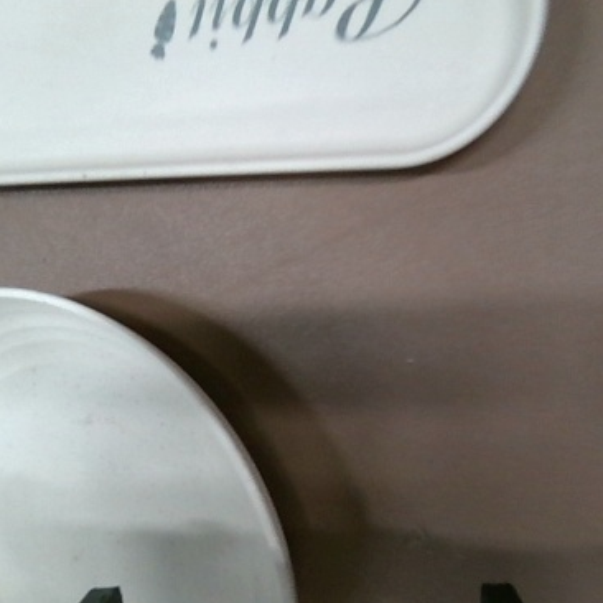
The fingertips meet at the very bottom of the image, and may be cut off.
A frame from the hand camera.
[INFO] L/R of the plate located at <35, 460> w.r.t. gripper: left
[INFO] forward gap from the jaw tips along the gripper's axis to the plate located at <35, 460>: 7.0 cm
